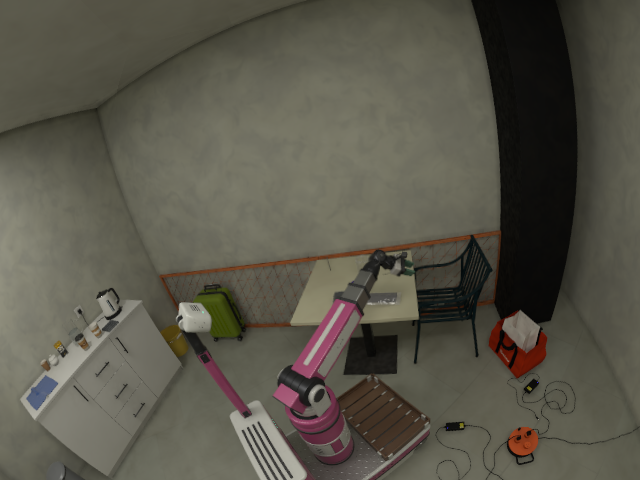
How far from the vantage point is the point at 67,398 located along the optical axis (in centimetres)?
116.9

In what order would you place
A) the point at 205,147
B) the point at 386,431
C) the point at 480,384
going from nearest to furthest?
the point at 386,431, the point at 480,384, the point at 205,147

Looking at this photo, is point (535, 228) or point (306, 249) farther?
point (306, 249)

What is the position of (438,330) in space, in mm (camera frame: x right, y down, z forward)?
(1013, 774, 2185)

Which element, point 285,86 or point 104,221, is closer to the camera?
point 285,86

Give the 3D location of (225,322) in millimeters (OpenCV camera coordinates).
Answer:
(-912, 797, 2543)

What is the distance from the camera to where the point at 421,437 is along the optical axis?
4.018ft

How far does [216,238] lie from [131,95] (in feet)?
5.224

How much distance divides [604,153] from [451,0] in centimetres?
150.7

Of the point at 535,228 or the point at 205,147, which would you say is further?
the point at 205,147

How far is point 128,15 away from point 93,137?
167.8cm

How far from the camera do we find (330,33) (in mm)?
1554

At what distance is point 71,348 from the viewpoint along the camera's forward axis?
5.073 feet

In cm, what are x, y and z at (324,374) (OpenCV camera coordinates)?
(1.7, 52.1, 101.0)

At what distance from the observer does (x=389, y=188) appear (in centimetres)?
198.8

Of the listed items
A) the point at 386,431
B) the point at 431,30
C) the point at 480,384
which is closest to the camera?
the point at 386,431

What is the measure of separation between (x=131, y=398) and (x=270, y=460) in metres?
1.644

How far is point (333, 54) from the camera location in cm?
162.2

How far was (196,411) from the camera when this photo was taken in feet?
6.243

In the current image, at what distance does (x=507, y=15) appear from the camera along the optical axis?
3.243 feet

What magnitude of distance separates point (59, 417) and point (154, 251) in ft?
6.355

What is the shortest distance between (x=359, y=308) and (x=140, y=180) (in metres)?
2.376

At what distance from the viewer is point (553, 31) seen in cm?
93.0
